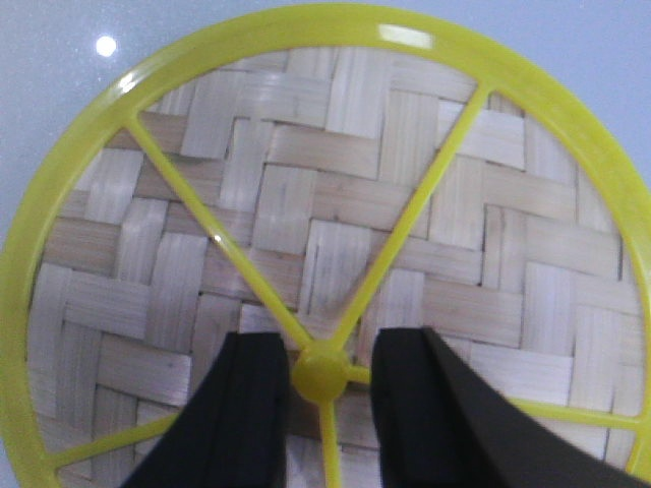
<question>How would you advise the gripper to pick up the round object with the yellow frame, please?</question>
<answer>Grip the central knob gently</answer>
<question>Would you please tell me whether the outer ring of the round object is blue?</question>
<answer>No, the outer ring is yellow.</answer>
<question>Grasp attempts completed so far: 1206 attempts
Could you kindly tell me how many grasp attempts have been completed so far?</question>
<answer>1206 attempts</answer>
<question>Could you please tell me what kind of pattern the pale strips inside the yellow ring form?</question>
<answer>A criss-cross basket weave</answer>
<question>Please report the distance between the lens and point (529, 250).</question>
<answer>15 cm.</answer>
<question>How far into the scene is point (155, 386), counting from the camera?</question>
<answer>15 cm.</answer>
